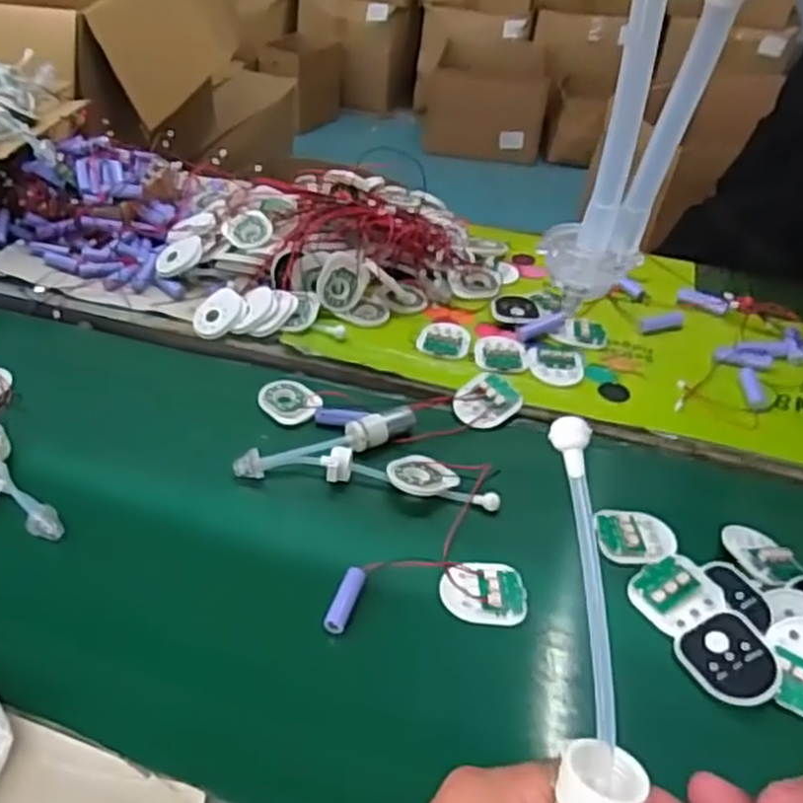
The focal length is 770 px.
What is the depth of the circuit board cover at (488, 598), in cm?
53.6
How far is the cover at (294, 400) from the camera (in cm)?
70.4
